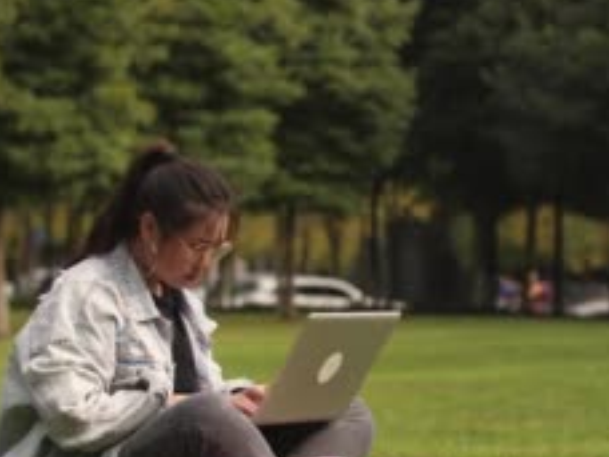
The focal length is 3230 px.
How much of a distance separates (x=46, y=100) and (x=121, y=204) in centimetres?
5104

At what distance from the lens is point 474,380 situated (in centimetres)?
4084

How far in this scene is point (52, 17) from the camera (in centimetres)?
6501

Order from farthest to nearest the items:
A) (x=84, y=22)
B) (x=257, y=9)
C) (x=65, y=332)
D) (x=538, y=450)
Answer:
(x=257, y=9)
(x=84, y=22)
(x=538, y=450)
(x=65, y=332)

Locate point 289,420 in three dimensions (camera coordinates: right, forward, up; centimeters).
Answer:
(-6, 1372, -82)

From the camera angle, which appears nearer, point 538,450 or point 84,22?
point 538,450

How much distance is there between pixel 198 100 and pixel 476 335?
1146cm

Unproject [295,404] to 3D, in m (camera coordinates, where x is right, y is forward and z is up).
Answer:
(-0.04, 13.60, -0.74)

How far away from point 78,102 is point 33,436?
2046 inches

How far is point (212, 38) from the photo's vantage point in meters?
75.7

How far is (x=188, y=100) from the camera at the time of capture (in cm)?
7565

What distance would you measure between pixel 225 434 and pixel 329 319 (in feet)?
2.20

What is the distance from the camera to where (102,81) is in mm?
66028

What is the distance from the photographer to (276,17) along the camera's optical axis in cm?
8001

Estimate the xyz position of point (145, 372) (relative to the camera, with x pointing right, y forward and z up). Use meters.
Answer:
(-0.66, 13.53, -0.60)

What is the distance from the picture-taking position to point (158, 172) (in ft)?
44.1

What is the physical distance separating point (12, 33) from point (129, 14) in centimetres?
257

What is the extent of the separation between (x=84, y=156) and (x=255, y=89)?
12.7 m

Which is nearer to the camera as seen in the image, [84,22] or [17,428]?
[17,428]

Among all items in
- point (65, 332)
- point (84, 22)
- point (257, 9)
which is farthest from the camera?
point (257, 9)

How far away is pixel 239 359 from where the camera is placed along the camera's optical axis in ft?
159

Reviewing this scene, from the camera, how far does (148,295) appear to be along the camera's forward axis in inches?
531

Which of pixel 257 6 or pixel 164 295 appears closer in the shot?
pixel 164 295
